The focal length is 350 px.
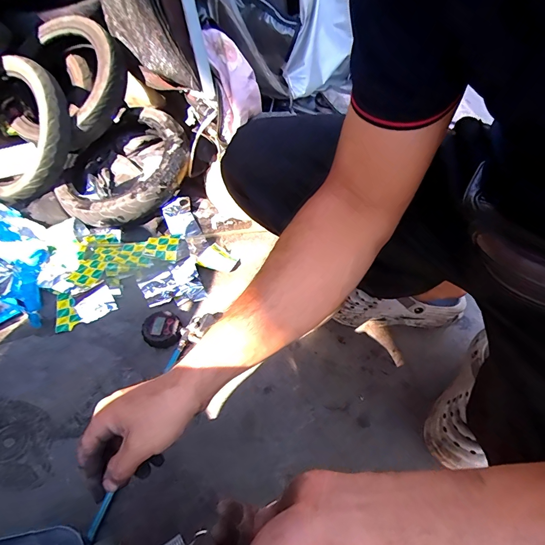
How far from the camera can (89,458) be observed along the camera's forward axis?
13.09 inches

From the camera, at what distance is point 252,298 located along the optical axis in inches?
14.07

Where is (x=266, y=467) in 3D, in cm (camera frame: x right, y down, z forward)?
(-0.9, 30.7, 55.2)

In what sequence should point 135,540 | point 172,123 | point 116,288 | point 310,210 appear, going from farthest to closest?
point 172,123, point 116,288, point 135,540, point 310,210

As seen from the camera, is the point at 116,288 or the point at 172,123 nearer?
the point at 116,288

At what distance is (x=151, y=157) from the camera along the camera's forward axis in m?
0.951

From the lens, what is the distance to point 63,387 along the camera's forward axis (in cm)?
61.8

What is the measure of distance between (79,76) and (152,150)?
0.290m

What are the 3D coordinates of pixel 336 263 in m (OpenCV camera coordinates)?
(0.066, -0.010, 0.360)

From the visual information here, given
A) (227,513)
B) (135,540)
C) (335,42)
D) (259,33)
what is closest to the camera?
(227,513)

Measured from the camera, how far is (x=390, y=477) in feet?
0.816

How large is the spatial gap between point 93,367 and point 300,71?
0.984 m

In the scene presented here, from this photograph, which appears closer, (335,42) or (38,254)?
(38,254)

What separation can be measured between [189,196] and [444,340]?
68.5 centimetres

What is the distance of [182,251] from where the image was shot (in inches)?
31.45

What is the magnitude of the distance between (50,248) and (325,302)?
2.264 ft

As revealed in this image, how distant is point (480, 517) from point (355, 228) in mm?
244

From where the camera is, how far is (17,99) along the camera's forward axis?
0.944 meters

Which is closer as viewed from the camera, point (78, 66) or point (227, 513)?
point (227, 513)

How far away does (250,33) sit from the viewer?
0.966 metres

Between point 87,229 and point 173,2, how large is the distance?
1.740 ft

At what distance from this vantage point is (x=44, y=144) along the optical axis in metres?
0.788

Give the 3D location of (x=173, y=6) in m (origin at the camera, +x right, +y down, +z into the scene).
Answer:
(-0.206, -0.552, 0.727)
